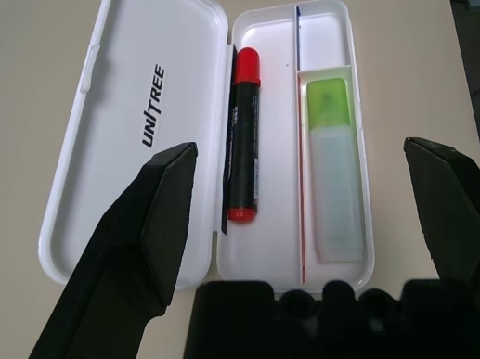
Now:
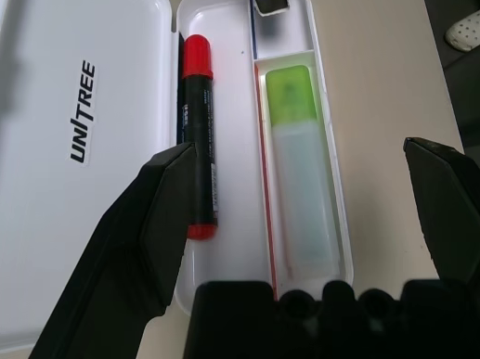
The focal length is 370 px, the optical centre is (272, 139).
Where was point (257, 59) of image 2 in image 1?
[300, 71]
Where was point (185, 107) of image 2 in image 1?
[235, 108]
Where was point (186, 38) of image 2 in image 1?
[239, 50]
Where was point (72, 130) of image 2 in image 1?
[145, 120]
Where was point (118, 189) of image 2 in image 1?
hidden
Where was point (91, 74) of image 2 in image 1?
[161, 76]
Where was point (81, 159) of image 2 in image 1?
[149, 144]
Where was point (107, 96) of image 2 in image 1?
[172, 95]
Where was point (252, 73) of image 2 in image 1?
[295, 83]
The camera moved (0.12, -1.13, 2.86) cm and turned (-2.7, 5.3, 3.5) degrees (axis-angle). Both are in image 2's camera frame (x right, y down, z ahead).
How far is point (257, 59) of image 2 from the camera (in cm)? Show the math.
Match in image 1: (300, 71)
Lens distortion: small
With the camera's turn undone = (300, 71) rotated by (2.7, -5.3, -3.5) degrees = (261, 52)
Shift in y = 52 - 59 = -7 px, too small to triangulate
Estimated depth ~ 22.4 cm
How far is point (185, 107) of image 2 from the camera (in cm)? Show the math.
Match in image 1: (235, 108)
Lens distortion: small
With the camera's turn undone = (235, 108) rotated by (2.7, -5.3, -3.5) degrees = (197, 93)
Shift in y = 93 - 107 = -14 px
Pixels from centre = 93 - 139 = -46 px
Depth = (focal length * move down - pixels from centre * move ahead) / shift = (370 * (-1.13) - (-46) * 2.86) / (-14) = (-418.1 - (-131.56)) / (-14) = -286.54 / (-14) = 20.5 cm
